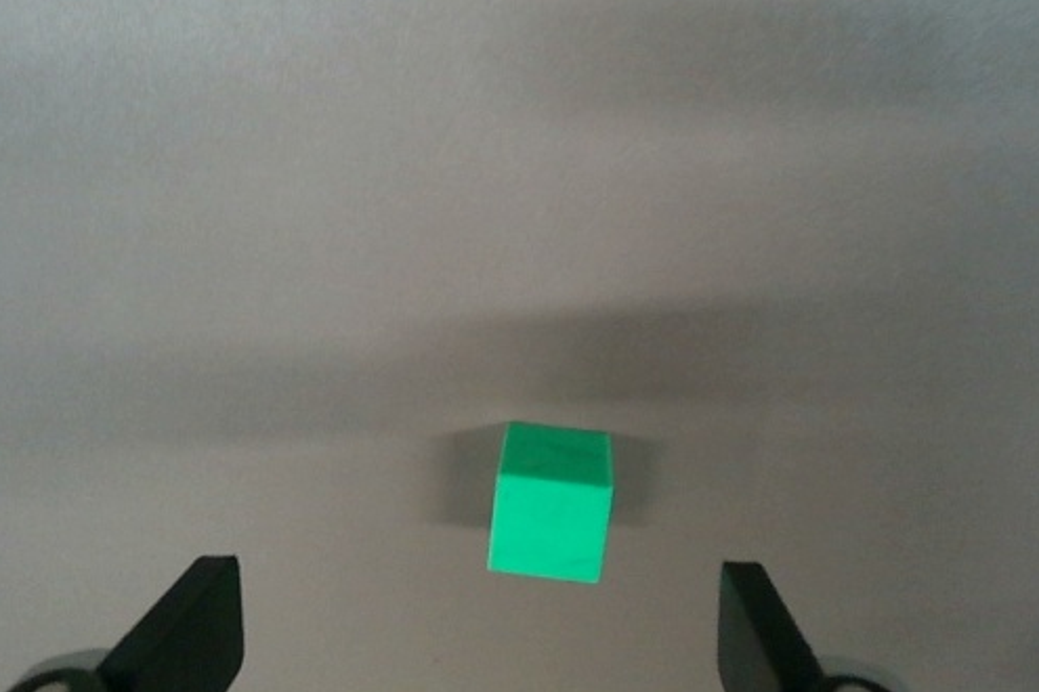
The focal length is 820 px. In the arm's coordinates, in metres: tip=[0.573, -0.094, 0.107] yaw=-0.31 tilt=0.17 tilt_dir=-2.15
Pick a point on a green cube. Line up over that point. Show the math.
Green cube: pixel (553, 504)
Going straight down, the gripper lands at: (509, 452)
Gap right in the picture ≈ 0.012 m
Gap up in the picture ≈ -0.012 m
Picture right, in the arm's axes = (cos(yaw), sin(yaw)) = (cos(-0.31), sin(-0.31)) = (0.952, -0.305)
Picture up, in the arm's axes = (-sin(yaw), cos(yaw)) = (0.305, 0.952)
Move = gap right · picture right + gap up · picture up = 0.012 · (0.952, -0.305) + (-0.012) · (0.305, 0.952) = (0.008, -0.015) m
New position = tip + move = (0.573, -0.094) + (0.008, -0.015) = (0.581, -0.109) m
Distance to move = √(0.008² + (-0.015)²) = 0.017 m
Lined up to begin with (within 0.02 m)? 0.017 < 0.02, so yes
